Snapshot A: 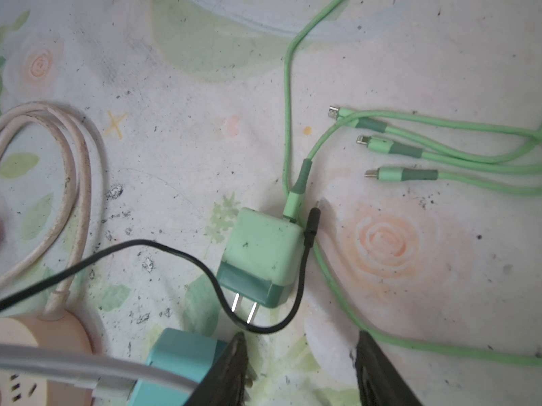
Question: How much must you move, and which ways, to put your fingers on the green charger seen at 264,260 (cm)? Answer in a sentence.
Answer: The three-part move needed to put the fingertips on the green charger seen at 264,260 is 1.9 centimeters left, 1.0 centimeters up and 4.0 centimeters forward.

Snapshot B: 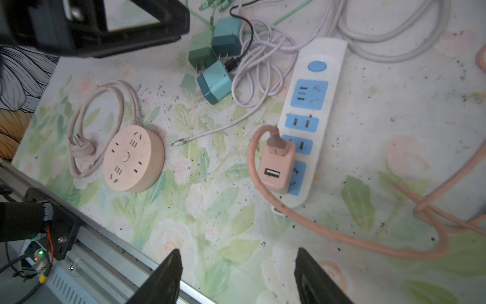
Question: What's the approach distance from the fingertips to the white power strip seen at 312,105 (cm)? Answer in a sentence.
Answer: In the pointing direction, the distance still to close between the jaws and the white power strip seen at 312,105 is 13.1 centimeters.

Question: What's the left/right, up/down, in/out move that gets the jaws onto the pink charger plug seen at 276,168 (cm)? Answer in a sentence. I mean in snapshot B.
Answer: Along the gripper's own axes, the pink charger plug seen at 276,168 is offset from the fingertips by 3.3 centimeters right, 1.8 centimeters up and 6.1 centimeters forward.

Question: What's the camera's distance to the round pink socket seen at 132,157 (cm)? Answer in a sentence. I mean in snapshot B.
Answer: The photo places the round pink socket seen at 132,157 at a depth of 26.4 centimeters.

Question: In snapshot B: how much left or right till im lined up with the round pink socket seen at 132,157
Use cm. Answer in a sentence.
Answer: Seen from the wrist camera, the round pink socket seen at 132,157 is offset from the fingertips by 16.2 centimeters left.

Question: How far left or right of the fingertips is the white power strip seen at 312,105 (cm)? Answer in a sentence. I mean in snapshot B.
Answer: Taken left-right from the claw, the white power strip seen at 312,105 is located 8.5 centimeters right.

